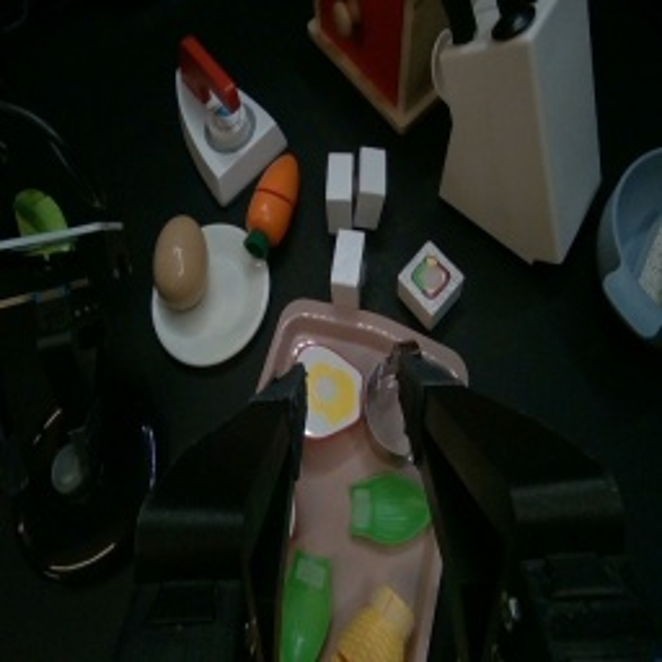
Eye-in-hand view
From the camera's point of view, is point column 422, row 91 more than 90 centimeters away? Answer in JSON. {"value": false}
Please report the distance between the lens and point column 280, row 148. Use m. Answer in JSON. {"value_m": 0.380}
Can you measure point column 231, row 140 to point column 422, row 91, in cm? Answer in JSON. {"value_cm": 17.6}
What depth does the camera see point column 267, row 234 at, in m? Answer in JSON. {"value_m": 0.336}
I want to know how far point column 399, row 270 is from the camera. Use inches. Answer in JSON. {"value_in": 13.3}
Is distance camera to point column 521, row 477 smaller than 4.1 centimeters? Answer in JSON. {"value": false}
